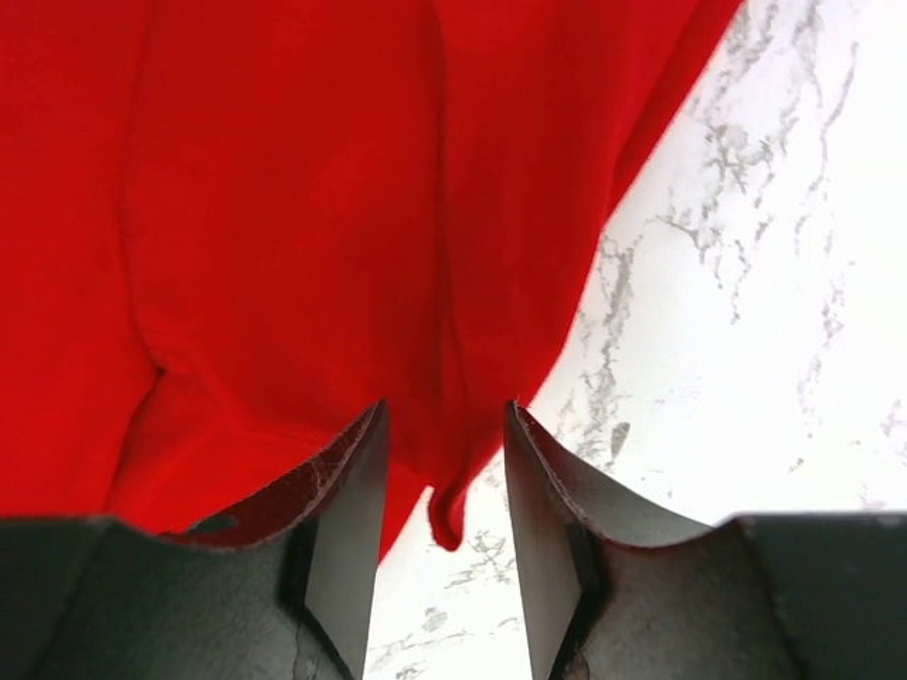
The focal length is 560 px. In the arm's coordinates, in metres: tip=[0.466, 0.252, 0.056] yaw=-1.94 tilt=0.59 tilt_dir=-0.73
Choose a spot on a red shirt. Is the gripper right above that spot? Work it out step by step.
Red shirt: pixel (284, 241)
Where the gripper would land: (428, 389)
Offset right in the image ≈ -0.039 m
Offset up in the image ≈ 0.046 m
Image right, in the arm's axes = (cos(yaw), sin(yaw)) = (cos(-1.94), sin(-1.94)) = (-0.361, -0.933)
Image up, in the arm's axes = (-sin(yaw), cos(yaw)) = (0.933, -0.361)
Move = offset right * image right + offset up * image up = -0.039 * (-0.361, -0.933) + 0.046 * (0.933, -0.361) = (0.057, 0.020) m
New position = tip + move = (0.466, 0.252) + (0.057, 0.020) = (0.523, 0.272) m
Distance to move = sqrt(0.057^2 + 0.020^2) = 0.060 m
Lined up (within 0.02 m)? 0.060 >= 0.02, so no
